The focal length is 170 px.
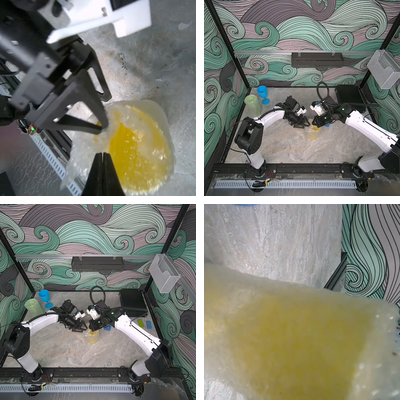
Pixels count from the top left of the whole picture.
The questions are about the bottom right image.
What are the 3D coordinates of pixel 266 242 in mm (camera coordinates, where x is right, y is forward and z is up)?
(-55, 260, 84)

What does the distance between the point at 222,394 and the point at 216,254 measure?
0.184m

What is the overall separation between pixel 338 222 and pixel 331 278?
0.505ft

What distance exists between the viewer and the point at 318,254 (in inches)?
17.82

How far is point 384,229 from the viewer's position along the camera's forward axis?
60.7 centimetres

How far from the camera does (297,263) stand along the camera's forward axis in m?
0.359

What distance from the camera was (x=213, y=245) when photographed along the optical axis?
0.584 feet

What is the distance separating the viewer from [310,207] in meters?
0.365

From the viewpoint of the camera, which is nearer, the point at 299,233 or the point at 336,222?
the point at 299,233

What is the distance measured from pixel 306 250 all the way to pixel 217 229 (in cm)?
22.8

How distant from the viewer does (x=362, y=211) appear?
59.6 centimetres

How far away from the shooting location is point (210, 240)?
0.173 metres

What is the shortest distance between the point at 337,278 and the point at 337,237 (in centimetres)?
13.9

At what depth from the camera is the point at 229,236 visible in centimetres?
19.6

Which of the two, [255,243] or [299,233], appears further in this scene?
[299,233]

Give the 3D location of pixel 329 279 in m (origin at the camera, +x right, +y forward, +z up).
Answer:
(0.081, 0.586, 0.066)
